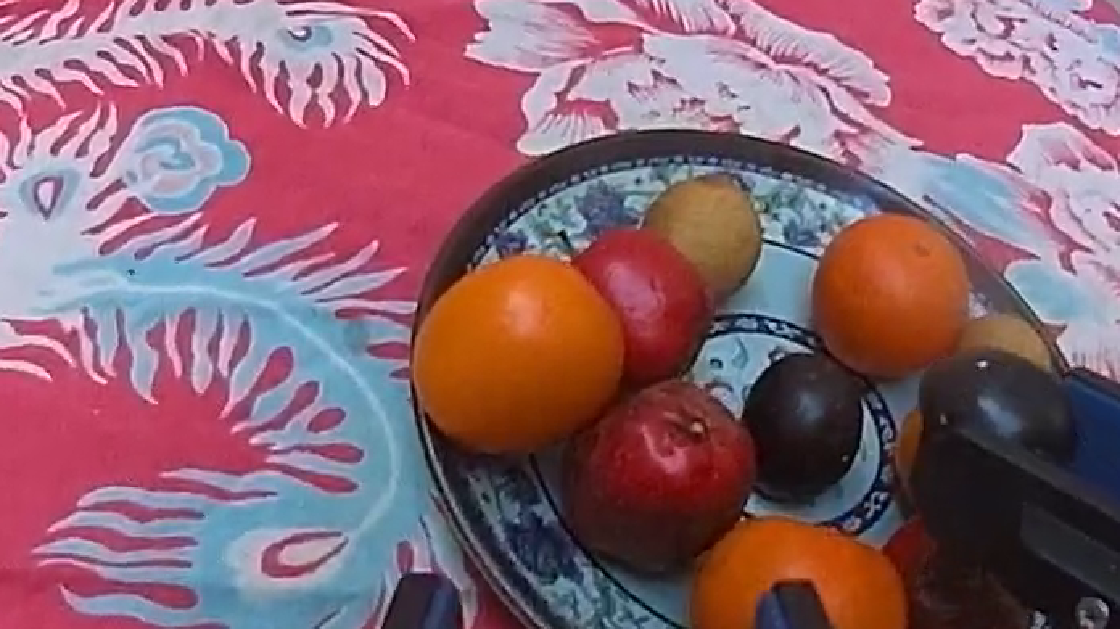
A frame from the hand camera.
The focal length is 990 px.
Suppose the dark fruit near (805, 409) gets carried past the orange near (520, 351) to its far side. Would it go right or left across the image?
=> left
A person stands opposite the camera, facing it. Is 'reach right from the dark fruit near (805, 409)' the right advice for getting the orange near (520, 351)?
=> yes
